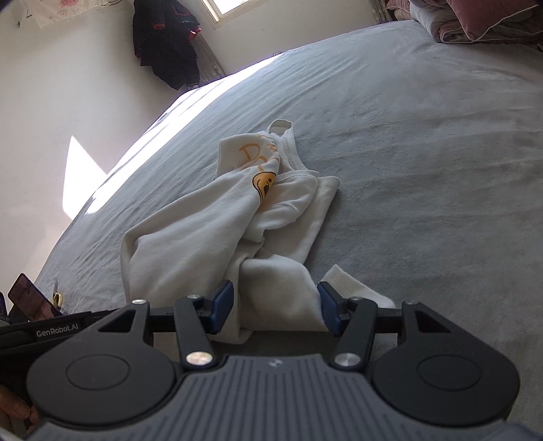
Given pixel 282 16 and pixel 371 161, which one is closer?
pixel 371 161

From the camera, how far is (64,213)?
1265 millimetres

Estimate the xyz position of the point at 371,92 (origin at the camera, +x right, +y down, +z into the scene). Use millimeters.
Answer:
(181, -247, 398)

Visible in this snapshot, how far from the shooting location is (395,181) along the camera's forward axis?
0.239 meters

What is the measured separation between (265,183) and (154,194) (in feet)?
1.335

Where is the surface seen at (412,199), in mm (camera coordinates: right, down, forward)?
(132, -24, 214)

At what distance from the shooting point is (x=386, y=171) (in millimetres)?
256

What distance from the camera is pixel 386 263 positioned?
0.187 metres

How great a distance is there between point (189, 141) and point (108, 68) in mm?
1838

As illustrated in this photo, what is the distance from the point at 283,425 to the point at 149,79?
262.2cm

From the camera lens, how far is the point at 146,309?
7.9 centimetres

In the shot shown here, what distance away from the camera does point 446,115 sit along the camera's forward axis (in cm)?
26.7

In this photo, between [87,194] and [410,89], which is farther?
[87,194]

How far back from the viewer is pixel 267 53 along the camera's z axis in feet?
6.565

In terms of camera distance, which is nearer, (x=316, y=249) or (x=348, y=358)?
(x=348, y=358)

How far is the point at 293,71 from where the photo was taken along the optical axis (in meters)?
0.719

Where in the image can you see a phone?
[30,301]

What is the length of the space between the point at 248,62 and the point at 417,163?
2.461 m
